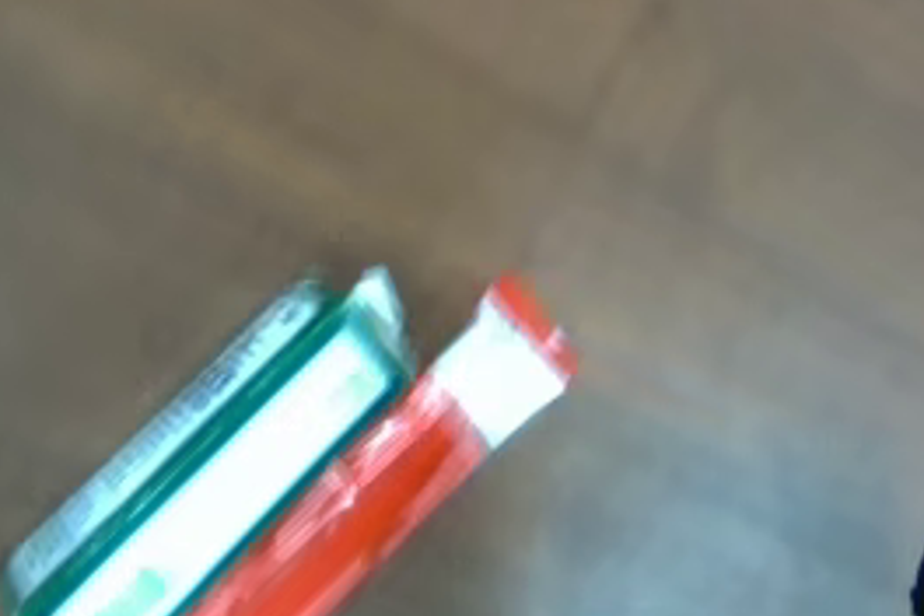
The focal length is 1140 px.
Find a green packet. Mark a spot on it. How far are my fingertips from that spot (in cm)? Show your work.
Where the fingertips would meet: at (352, 569), depth ≈ 9.5 cm
Green packet: at (138, 544), depth ≈ 22.3 cm
Forward = object depth - fingertip depth = 22.3 - 9.5 = 12.8 cm
Right of the fingertips ≈ -4.3 cm
Down from the fingertips ≈ 4.0 cm
Distance = √(forward² + right² + down²) = √(12.8² + (-4.3)² + 4.0²) = 14.1 cm
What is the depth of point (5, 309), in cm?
24.7
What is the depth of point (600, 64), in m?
0.302
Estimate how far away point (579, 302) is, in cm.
29.9
